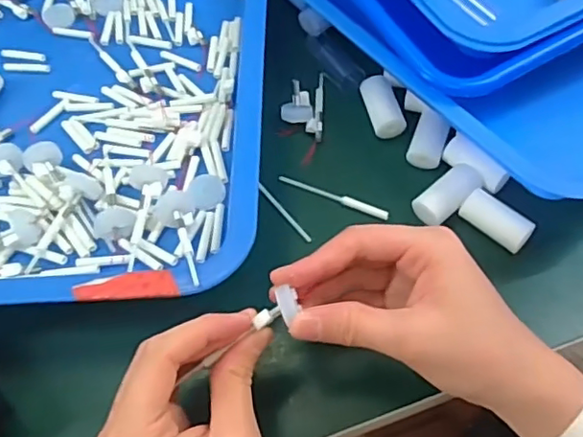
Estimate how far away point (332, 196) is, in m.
0.36
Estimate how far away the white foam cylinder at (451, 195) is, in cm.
35.1
